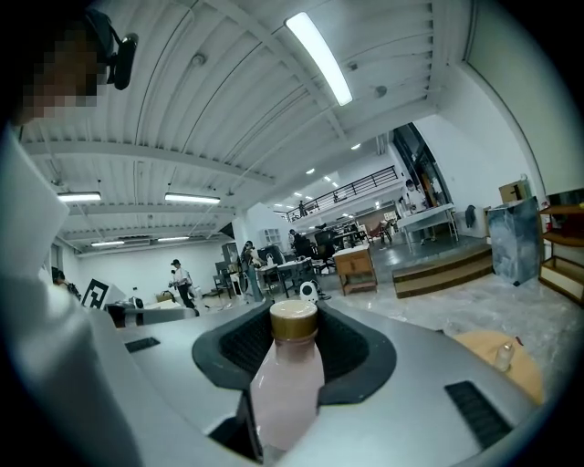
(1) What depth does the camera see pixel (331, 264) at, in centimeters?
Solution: Approximately 334.6 cm.
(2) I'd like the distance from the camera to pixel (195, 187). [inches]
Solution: Approximately 101.5 in.
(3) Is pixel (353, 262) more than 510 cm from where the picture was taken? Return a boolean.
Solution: False
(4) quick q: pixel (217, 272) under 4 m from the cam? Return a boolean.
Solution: False
